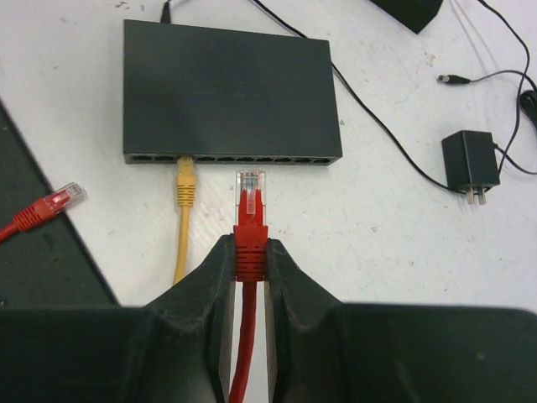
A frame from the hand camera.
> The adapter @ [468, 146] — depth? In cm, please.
31
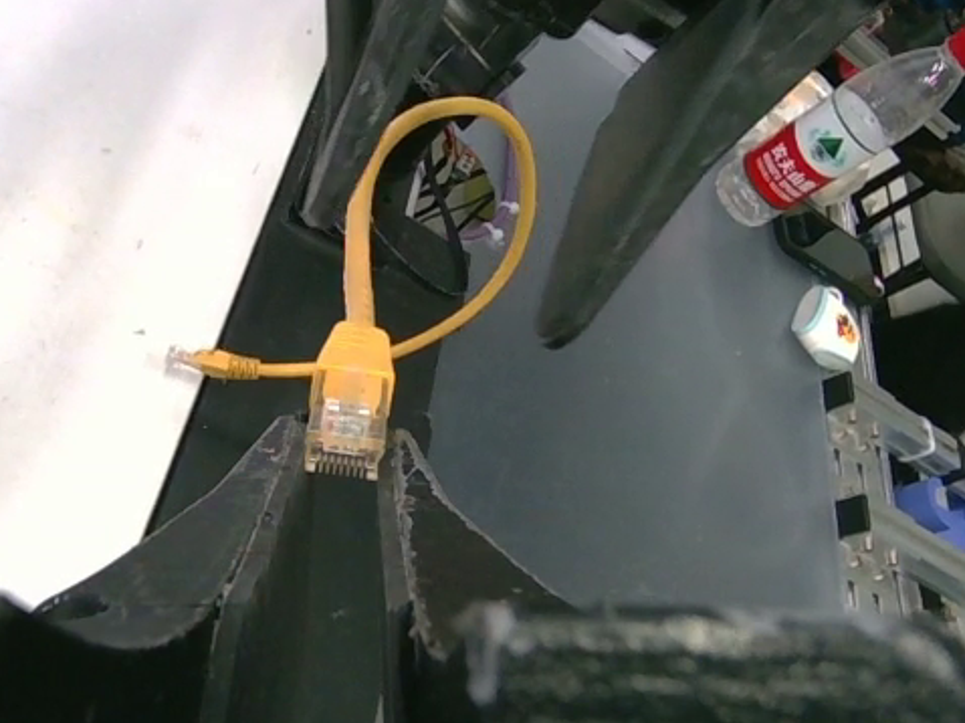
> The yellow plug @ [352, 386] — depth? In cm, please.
14
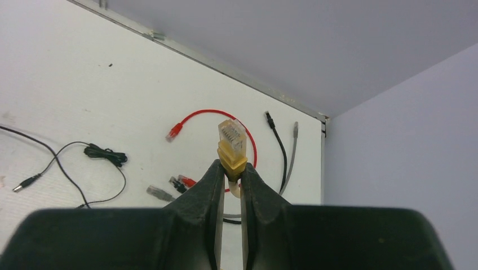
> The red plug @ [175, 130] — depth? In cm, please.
47
